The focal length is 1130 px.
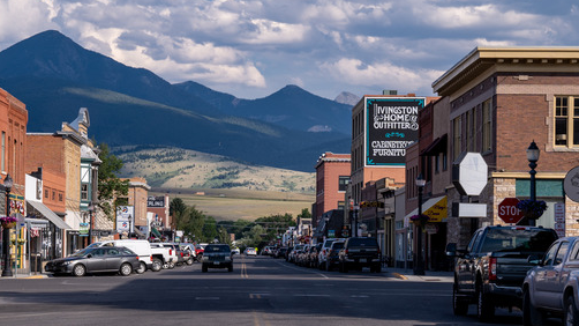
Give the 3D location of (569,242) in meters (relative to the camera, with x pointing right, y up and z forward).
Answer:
(4.94, -1.39, 20.22)

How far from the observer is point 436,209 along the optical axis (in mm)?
60948

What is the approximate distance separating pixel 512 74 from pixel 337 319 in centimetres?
3221

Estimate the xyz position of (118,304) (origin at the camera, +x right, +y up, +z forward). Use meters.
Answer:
(-4.44, -3.66, 29.30)

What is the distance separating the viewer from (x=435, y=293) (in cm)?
3772

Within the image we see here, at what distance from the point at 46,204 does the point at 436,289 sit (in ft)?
136

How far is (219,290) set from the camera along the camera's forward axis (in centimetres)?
3662

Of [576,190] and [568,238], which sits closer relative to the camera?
[568,238]

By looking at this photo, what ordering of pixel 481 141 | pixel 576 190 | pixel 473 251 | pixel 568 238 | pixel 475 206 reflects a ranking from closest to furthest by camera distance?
1. pixel 568 238
2. pixel 473 251
3. pixel 576 190
4. pixel 475 206
5. pixel 481 141

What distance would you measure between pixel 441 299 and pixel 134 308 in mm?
9910

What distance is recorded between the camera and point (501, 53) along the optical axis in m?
53.1

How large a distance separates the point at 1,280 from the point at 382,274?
813 inches

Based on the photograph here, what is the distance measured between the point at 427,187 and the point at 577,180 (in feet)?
123

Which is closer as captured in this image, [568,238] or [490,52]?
[568,238]

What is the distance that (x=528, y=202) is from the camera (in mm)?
35762

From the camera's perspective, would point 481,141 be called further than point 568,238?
Yes

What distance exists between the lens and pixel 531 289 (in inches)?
851

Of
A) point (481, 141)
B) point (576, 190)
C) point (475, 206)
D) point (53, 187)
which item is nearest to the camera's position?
point (576, 190)

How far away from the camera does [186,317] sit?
942 inches

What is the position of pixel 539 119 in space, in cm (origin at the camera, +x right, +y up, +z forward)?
(1162, 202, 5308)

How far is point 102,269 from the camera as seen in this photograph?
176 ft

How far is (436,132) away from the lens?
70485 millimetres

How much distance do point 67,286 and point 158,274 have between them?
1491cm
